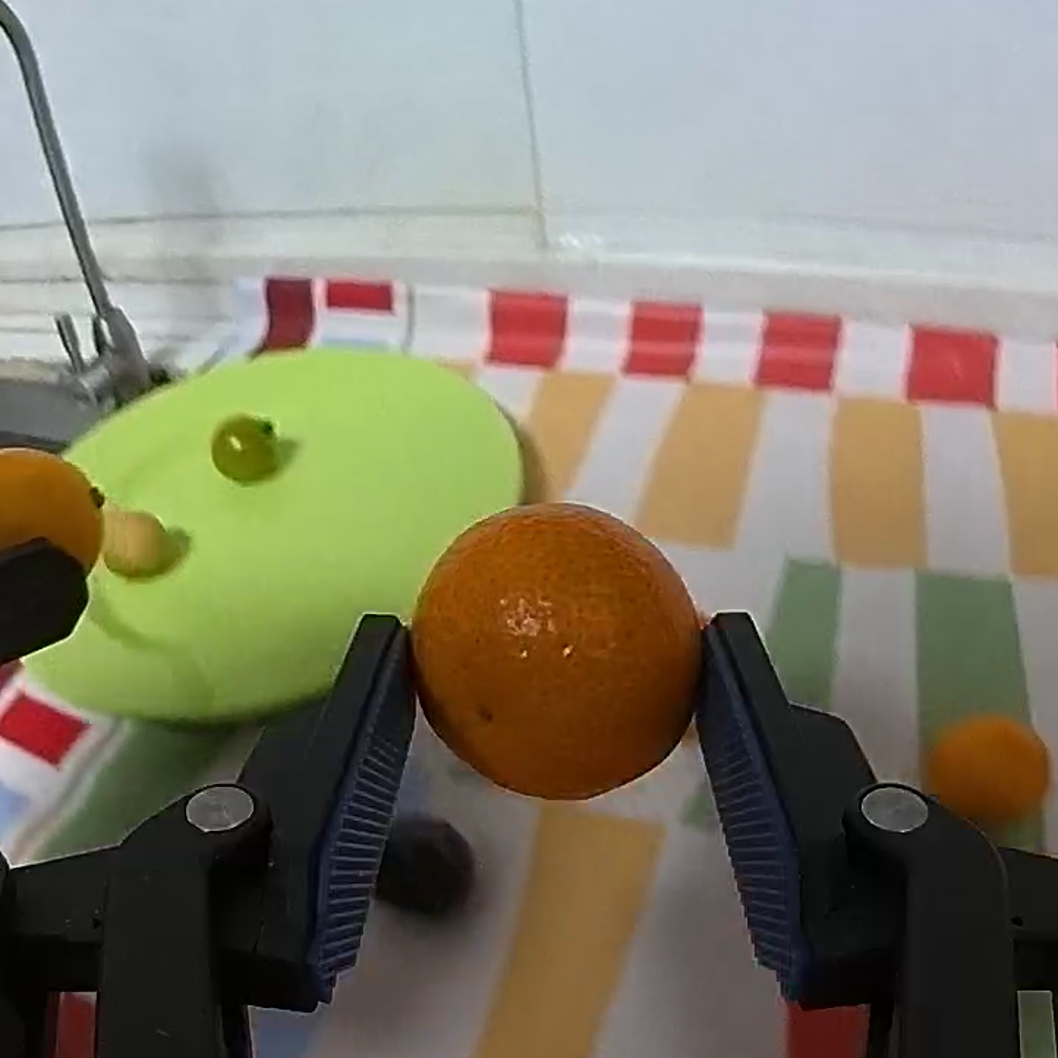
The yellow fruit located at [15, 496] never gets reached by a sideways scan starting at the image centre if the scan goes which way, left or right?
Answer:
Right
Sorting objects by depth in ascending order, with depth measured from the camera, which comes last, the bigger orange located at [553, 627] or the green tomato located at [243, 449]?
Answer:
The green tomato
Suppose the image is cut down the middle and the two halves trade places. Would the green tomato located at [243, 449] then sit in the left-hand half?
Answer:
No
If a tool sweeps the green tomato located at [243, 449] leftward in the camera image, does the green tomato located at [243, 449] get closer to the bigger orange located at [553, 627]?
Answer:
No
Which way should the wrist shift in the image, left or right, to go from hovering above the yellow fruit located at [15, 496] to hovering above the bigger orange located at [553, 627]?
Answer:
Right
